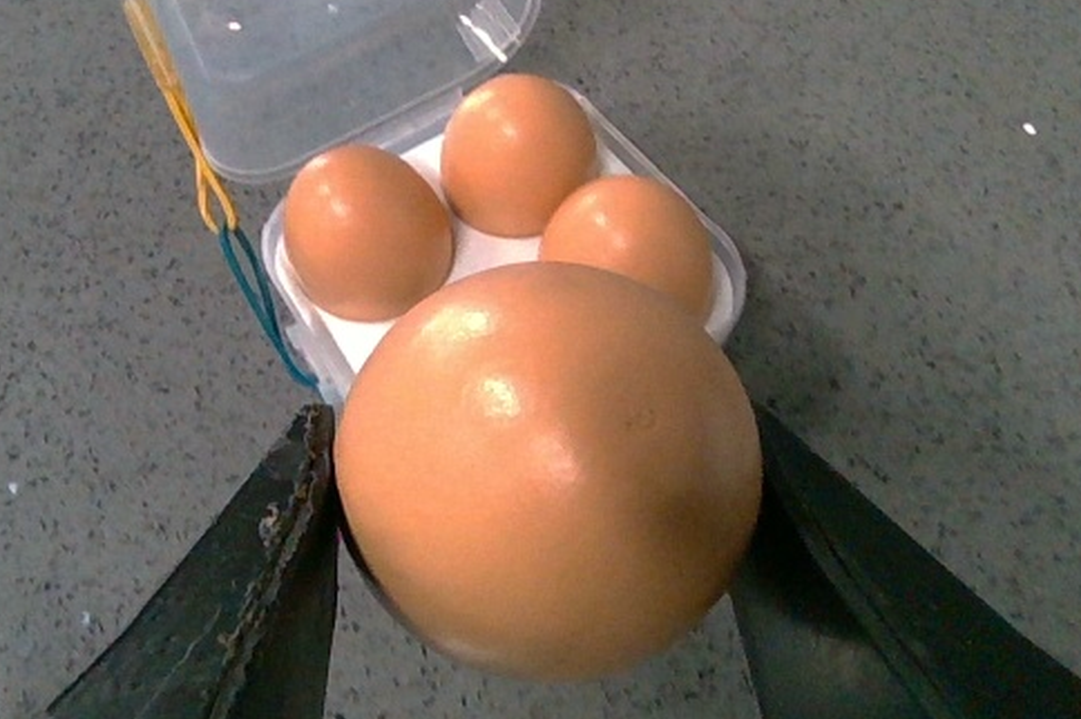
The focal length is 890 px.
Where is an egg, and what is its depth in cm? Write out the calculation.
Position in the image: (552, 465)
Endpoints: (433, 295), (667, 646)
Size in pixels = sqrt((667 - 433)^2 + (646 - 295)^2) = 422 px
Real size: about 3.8 cm
Distance = focal length * real size / size in pixels = 890 * 3.8 / 422 = 8.0 cm
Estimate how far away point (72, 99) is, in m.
0.327
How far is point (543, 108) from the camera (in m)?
0.225
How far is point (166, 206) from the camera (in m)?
0.292
